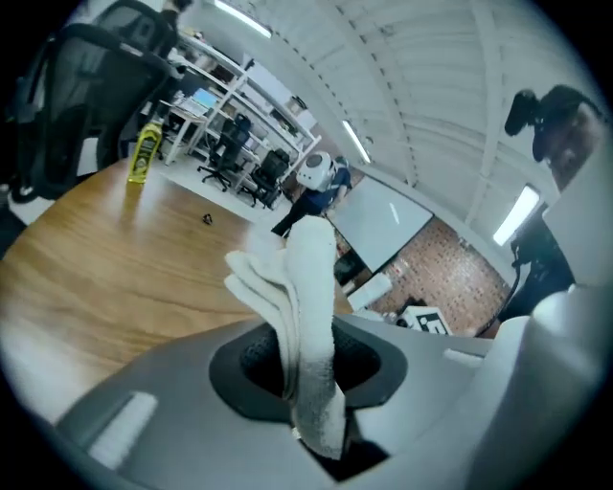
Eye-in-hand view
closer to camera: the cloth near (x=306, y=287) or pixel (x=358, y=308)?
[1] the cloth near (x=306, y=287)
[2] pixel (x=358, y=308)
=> 1
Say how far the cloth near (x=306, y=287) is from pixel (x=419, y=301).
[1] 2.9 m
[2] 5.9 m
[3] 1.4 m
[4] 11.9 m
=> 1
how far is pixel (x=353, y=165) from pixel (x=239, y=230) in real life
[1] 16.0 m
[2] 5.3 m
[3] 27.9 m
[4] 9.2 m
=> 2
